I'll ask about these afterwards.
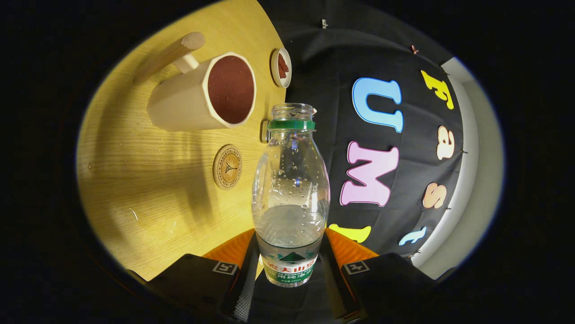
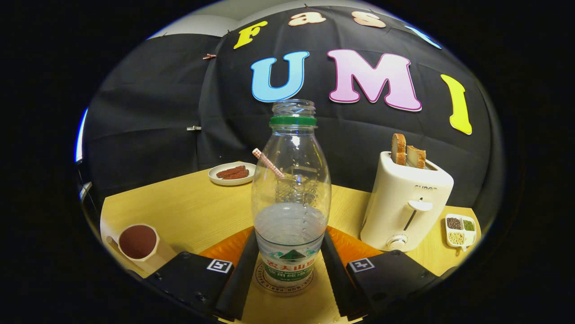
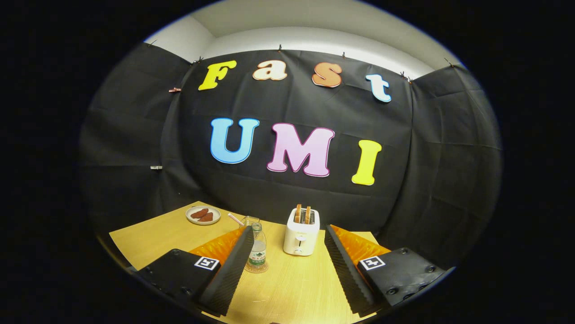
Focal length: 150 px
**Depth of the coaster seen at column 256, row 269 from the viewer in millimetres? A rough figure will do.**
343

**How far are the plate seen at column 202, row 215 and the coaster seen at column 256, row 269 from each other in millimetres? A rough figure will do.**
476

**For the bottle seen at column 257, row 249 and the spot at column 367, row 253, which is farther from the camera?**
bottle seen at column 257, row 249

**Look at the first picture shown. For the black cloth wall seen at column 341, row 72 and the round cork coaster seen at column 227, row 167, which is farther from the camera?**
black cloth wall

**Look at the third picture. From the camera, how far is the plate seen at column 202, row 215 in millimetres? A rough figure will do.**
646

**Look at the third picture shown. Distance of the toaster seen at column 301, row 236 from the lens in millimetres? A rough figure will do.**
437

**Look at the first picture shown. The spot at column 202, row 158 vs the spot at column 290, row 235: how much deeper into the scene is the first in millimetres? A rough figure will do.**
120

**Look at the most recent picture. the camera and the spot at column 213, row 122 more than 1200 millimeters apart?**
no

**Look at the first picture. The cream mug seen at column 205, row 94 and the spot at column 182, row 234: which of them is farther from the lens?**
spot at column 182, row 234

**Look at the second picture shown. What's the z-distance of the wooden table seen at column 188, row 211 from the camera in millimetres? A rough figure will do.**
290

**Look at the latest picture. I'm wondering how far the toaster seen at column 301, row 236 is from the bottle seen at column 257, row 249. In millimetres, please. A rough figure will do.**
158

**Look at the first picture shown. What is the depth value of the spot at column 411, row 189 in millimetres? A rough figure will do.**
596

